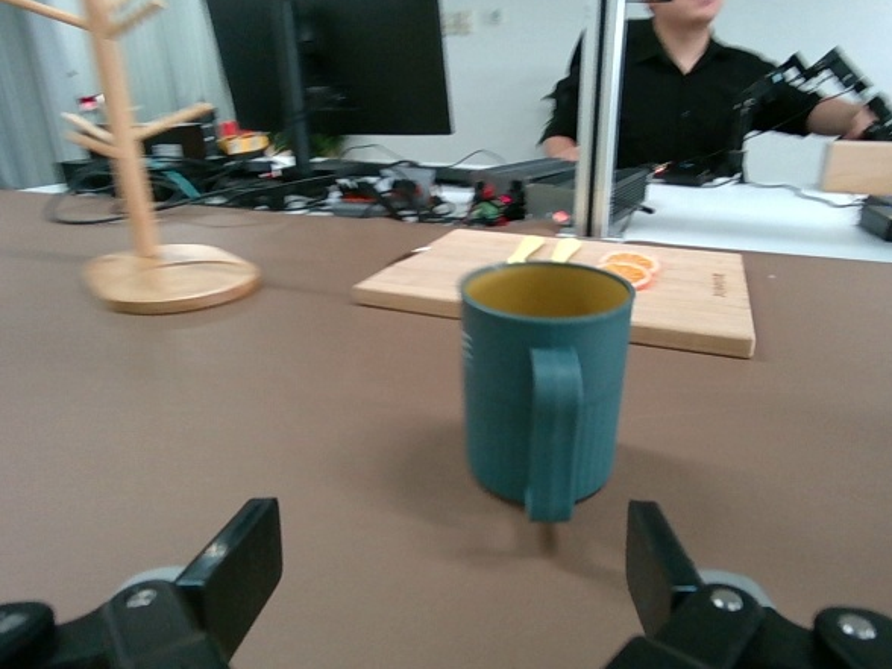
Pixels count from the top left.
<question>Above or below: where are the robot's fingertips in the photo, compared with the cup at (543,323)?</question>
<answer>below</answer>
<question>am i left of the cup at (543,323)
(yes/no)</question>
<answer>yes</answer>
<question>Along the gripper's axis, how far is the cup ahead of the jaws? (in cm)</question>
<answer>8.0 cm</answer>
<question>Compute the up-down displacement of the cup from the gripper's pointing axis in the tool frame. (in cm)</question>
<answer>up: 5.0 cm</answer>
